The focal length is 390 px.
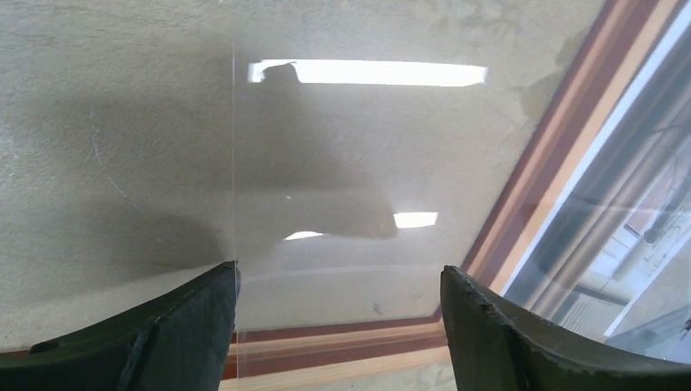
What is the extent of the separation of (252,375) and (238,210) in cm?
9.8

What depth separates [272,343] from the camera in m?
0.191

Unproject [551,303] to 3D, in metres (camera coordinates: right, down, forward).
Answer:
(0.176, 0.093, 0.323)

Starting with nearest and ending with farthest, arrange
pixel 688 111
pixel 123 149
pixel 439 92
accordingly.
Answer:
1. pixel 123 149
2. pixel 439 92
3. pixel 688 111

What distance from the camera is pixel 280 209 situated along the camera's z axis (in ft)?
0.514

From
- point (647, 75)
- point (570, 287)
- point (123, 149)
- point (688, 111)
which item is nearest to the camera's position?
point (123, 149)

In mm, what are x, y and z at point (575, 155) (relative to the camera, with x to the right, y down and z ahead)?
(141, -25, 233)

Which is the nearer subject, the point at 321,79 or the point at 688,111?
the point at 321,79

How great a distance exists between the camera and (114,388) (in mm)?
70

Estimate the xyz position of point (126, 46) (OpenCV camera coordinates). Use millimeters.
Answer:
(-60, -40, 110)

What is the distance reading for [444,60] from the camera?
0.158m

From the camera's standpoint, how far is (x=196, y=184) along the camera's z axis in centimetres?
13.7

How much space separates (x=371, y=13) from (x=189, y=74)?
0.208 ft

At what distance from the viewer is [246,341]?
18.3 centimetres

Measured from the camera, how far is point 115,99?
11.5 cm

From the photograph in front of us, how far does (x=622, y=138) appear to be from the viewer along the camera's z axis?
0.814ft

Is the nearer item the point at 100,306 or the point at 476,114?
the point at 100,306

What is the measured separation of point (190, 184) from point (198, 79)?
36 mm

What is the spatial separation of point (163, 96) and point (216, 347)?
78mm

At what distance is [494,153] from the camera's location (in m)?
0.198

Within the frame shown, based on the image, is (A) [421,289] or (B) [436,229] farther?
(A) [421,289]

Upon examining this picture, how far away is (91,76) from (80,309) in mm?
82

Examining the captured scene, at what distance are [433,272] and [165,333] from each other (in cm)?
16.5
